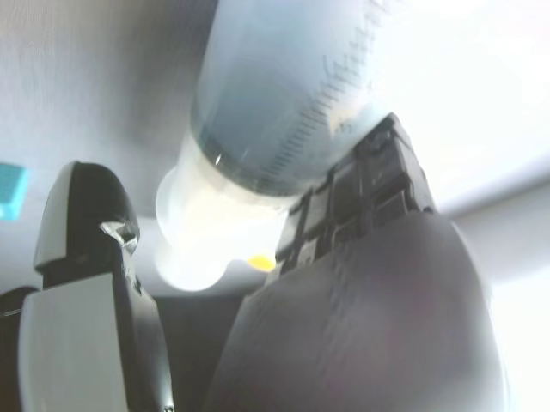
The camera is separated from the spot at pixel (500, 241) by 356 mm.
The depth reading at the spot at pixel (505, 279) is 344 mm.
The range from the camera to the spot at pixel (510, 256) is 345 mm.
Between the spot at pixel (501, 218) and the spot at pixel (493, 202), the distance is 22 mm.
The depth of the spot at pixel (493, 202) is 369 mm.
